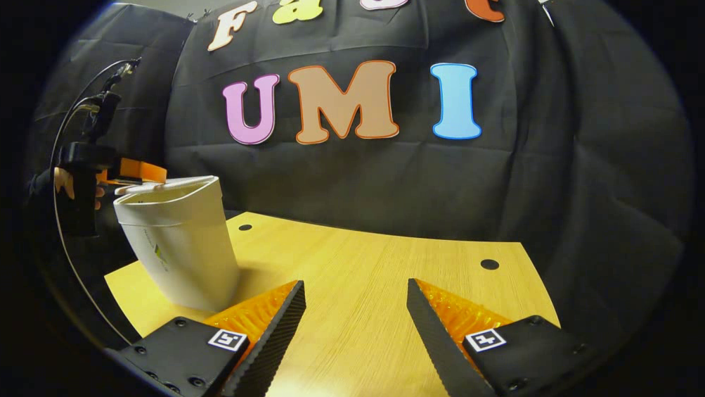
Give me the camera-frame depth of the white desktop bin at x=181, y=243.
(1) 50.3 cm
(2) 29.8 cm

2

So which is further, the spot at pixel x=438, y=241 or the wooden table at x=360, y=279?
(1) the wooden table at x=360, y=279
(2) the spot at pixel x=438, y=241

2

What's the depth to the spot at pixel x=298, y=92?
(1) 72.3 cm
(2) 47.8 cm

1

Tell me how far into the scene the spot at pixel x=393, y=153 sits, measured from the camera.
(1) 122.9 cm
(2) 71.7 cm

2

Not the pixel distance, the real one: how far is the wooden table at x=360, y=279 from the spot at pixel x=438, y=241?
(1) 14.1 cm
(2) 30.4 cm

2

